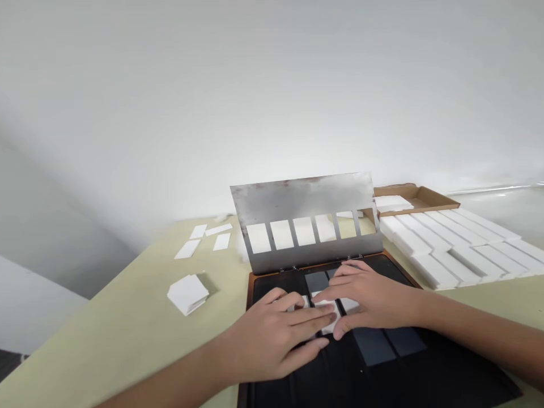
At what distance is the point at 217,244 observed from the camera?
536 millimetres

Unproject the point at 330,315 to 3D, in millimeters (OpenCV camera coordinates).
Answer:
(90, 230, 266)

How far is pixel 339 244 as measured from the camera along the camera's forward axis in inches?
14.32

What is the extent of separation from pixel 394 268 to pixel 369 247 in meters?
0.070

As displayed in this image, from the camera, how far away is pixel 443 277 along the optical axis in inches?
10.62

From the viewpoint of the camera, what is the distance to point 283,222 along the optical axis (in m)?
0.366

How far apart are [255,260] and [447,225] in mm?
462

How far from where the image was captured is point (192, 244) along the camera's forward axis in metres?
0.553

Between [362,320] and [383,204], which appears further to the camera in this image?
[383,204]

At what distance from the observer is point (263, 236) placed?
369 millimetres

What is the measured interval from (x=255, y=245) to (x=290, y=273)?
105 mm

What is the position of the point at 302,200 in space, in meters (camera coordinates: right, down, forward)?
(0.062, -0.008, 0.356)

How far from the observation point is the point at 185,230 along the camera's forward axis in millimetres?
638

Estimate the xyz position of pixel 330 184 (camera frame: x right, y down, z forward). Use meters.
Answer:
(0.118, -0.054, 0.351)

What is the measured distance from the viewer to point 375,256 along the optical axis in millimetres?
366

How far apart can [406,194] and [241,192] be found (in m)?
0.569

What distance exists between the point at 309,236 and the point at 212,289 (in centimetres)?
23.4

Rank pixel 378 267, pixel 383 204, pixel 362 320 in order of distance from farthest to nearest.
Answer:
pixel 383 204 > pixel 378 267 > pixel 362 320

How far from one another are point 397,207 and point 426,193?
0.138 meters

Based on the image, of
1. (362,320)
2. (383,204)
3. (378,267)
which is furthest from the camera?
(383,204)

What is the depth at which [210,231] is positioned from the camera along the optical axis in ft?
1.985
